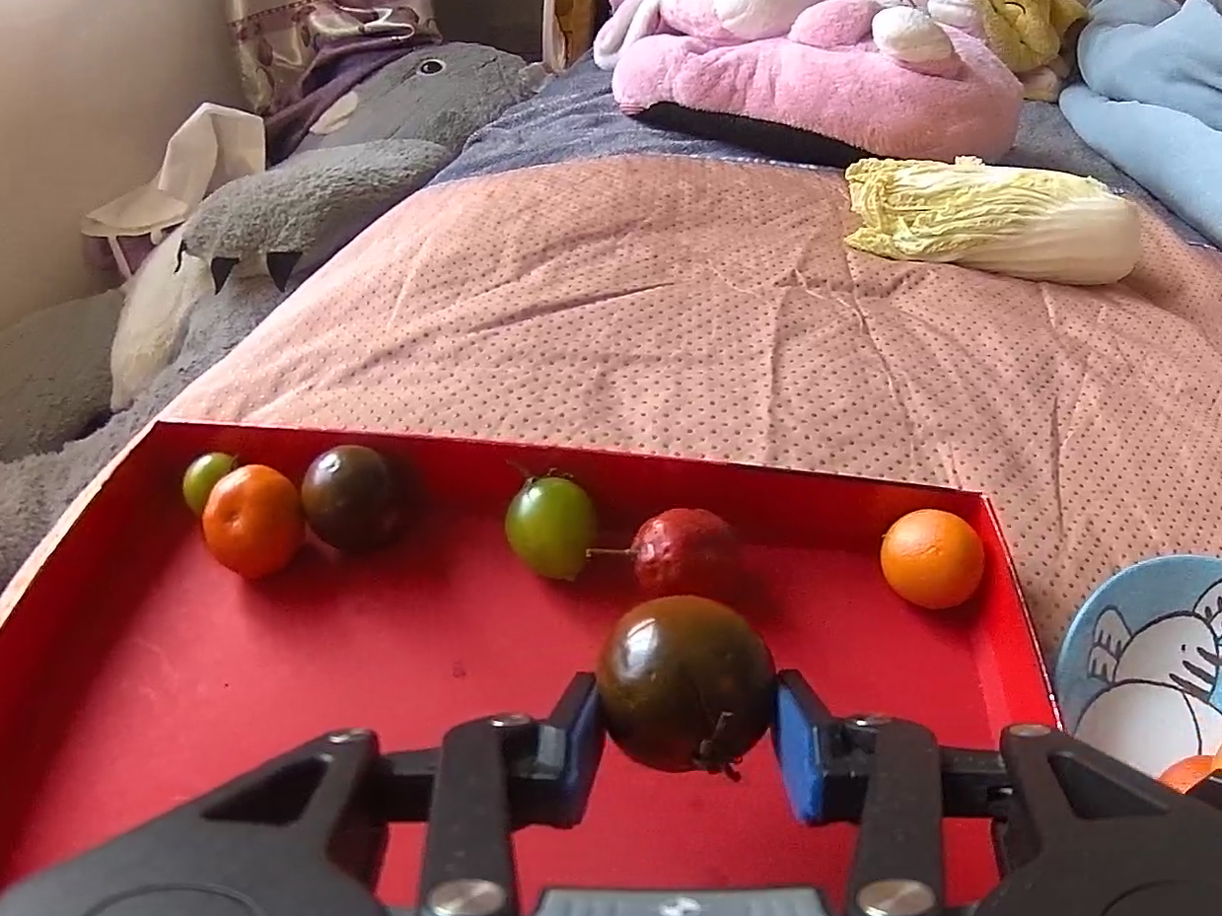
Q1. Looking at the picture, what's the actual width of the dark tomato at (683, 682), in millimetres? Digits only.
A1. 35

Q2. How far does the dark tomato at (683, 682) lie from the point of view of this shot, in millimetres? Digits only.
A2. 137

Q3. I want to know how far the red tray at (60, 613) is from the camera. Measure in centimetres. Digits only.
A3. 19

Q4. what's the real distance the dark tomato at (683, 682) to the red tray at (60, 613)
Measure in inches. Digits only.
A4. 9

